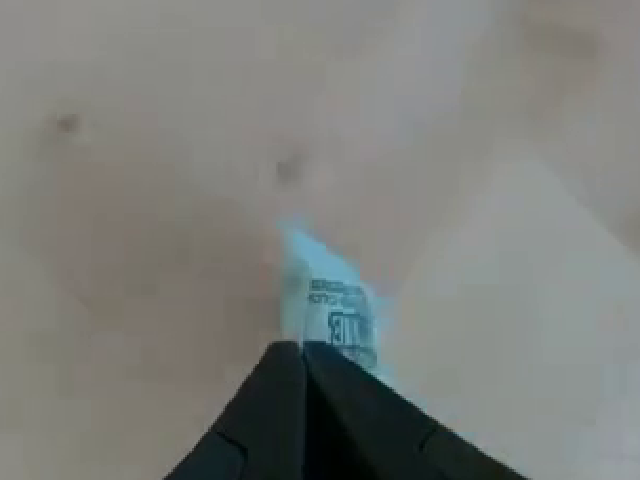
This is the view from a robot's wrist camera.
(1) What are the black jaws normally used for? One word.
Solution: Gripping
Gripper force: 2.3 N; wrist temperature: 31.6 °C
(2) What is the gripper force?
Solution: It is 2.3 N.
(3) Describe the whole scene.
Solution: The view looks past a black gripper at the bottom of the frame toward a plain, pale beige surface. A small pale blue-green packet with dark printing is at the gripper's tip. The image is blurry, with a few faint brownish spots on the surface.
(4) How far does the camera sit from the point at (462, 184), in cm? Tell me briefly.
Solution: Estimated at 17.5 centimeters.
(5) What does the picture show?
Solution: A black gripper is at a small pale blue-green packet with dark printing, against a blurry beige surface.
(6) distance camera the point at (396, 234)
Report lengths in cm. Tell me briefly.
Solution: It's 17.0 centimeters away.
